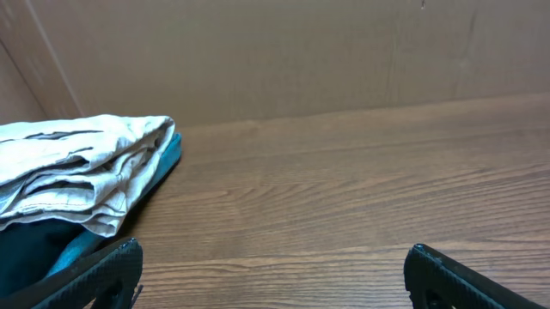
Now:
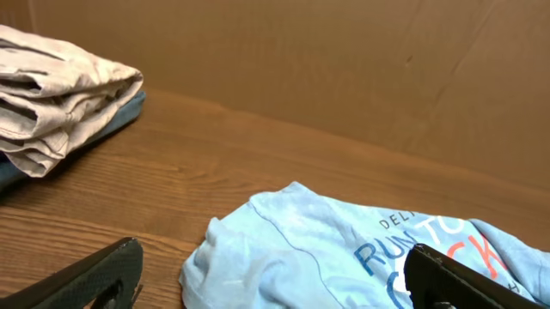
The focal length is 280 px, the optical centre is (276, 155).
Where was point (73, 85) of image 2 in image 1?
[114, 150]
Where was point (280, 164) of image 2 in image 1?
[322, 156]
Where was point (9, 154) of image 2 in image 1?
[84, 224]
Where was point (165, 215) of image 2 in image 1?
[226, 238]
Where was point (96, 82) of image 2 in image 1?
[133, 140]
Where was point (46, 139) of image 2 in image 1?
[108, 202]
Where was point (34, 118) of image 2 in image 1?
[92, 188]
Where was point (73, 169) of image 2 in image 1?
[139, 220]
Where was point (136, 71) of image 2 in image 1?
[165, 118]
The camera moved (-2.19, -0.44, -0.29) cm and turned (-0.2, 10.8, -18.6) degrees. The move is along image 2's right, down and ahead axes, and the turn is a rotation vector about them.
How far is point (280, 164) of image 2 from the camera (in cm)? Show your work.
Same point in image 1: (322, 156)
Lens distortion: small
Corrected for the turn = (322, 156) rotated by (0.2, -10.8, 18.6) degrees = (267, 161)
Disparity in x = 267 - 280 = -13 px
Pixels from centre = 267 - 276 = -9 px
Depth = (focal length · move right - pixels from centre · move ahead) / disparity = (280 · (-2.19) - (-9) · (-0.29)) / (-13) = (-613.2 - 2.61) / (-13) = -615.81 / (-13) = 47.4 cm
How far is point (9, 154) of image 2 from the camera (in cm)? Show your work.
Same point in image 1: (84, 224)
Lens distortion: small
Corrected for the turn = (84, 224) rotated by (0.2, -10.8, 18.6) degrees = (-21, 149)
Disparity in x = -21 - 9 = -30 px
Pixels from centre = -21 - 276 = -297 px
Depth = (focal length · move right - pixels from centre · move ahead) / disparity = (280 · (-2.19) - (-297) · (-0.29)) / (-30) = (-613.2 - 86.13) / (-30) = -699.33 / (-30) = 23.3 cm
